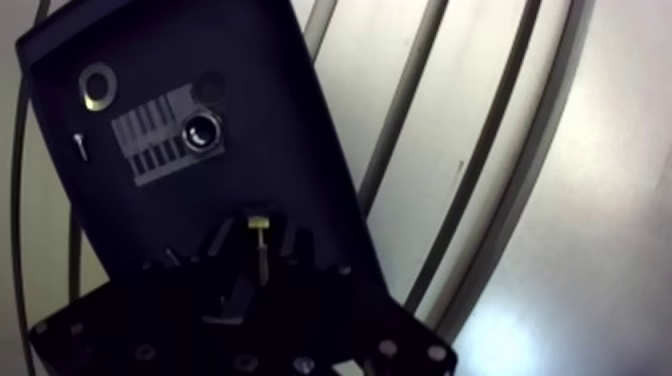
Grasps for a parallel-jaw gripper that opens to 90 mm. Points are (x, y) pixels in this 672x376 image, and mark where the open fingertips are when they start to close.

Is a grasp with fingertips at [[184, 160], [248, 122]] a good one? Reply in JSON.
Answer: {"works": true}

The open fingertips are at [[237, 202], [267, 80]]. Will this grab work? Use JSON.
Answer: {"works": false, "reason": "misses"}

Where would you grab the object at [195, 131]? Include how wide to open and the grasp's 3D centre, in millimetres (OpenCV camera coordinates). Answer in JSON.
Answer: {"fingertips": [[192, 188], [224, 68]], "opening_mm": 59, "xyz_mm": [-57, -31, 167]}

